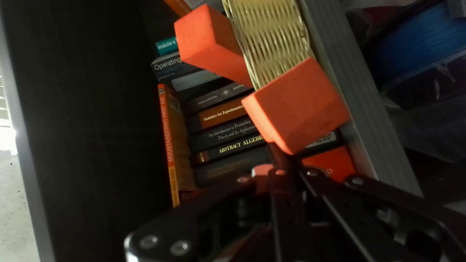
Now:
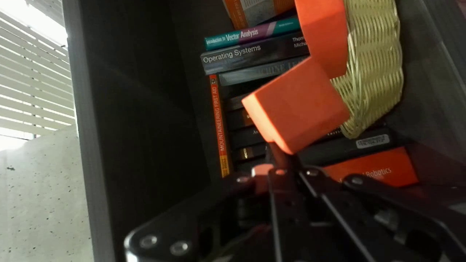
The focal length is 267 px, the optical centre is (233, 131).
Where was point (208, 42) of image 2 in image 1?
[159, 47]
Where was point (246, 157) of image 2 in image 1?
[203, 161]
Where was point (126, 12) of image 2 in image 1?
[73, 29]
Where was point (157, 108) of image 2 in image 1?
[117, 120]
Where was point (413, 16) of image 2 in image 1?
[310, 27]
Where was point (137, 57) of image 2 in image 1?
[90, 73]
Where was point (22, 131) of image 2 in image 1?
hidden
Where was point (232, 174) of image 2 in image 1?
on the gripper
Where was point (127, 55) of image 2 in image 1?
[75, 76]
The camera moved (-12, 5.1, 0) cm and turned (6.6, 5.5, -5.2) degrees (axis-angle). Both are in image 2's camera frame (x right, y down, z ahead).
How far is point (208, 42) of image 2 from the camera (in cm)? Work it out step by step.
Match in image 1: (159, 47)
Lens distortion: small
With the camera's turn undone = (159, 47) rotated by (-6.6, -5.5, 5.2) degrees = (140, 70)
Parallax in x = 140 - 208 = -68 px
Pixels from centre = 140 - 233 = -93 px
Depth = (focal length * move right - pixels from centre * move ahead) / parallax = (267 * (-12) - (-93) * 0) / (-68) = (-3204 - 0) / (-68) = -3204 / (-68) = 47.1 cm
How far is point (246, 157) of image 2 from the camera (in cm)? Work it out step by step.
Match in image 1: (203, 161)
Lens distortion: small
With the camera's turn undone = (203, 161) rotated by (-6.6, -5.5, 5.2) degrees = (172, 189)
Parallax in x = 172 - 246 = -74 px
Pixels from centre = 172 - 233 = -61 px
Depth = (focal length * move right - pixels from centre * move ahead) / parallax = (267 * (-12) - (-61) * 0) / (-74) = (-3204 - 0) / (-74) = -3204 / (-74) = 43.3 cm
